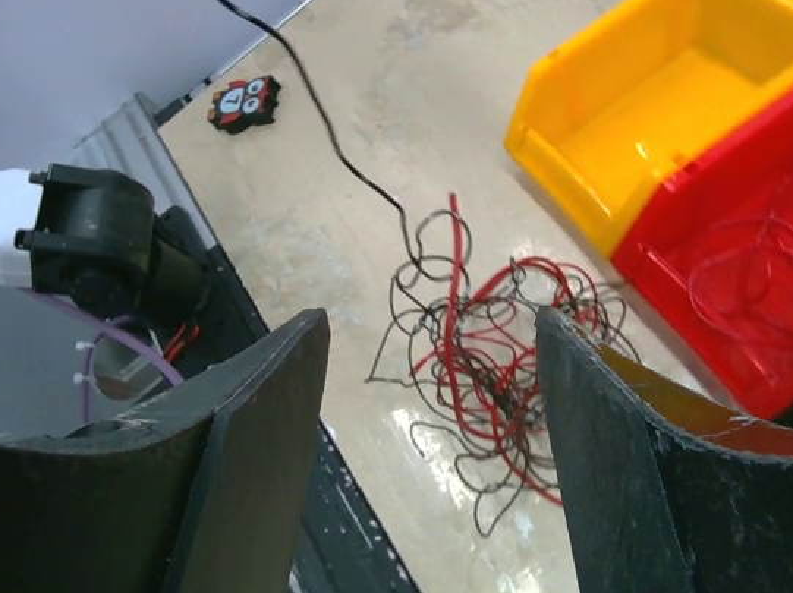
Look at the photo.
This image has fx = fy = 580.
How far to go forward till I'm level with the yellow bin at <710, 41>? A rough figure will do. 0.30 m
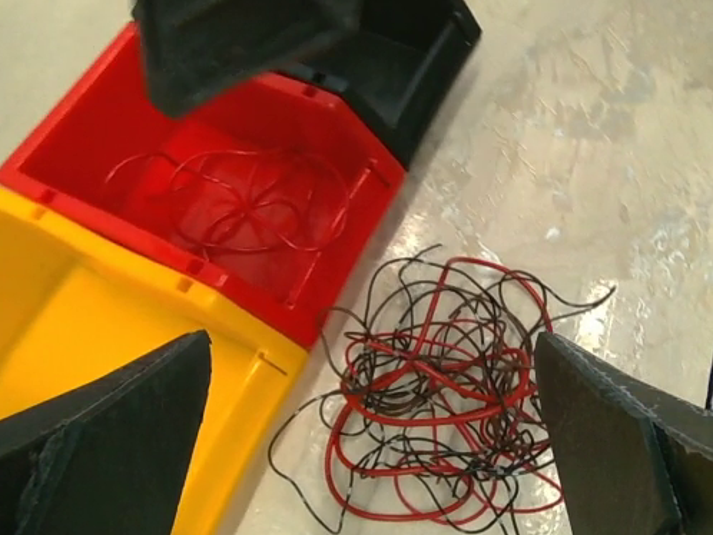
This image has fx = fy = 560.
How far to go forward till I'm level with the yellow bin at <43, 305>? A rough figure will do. 0.12 m
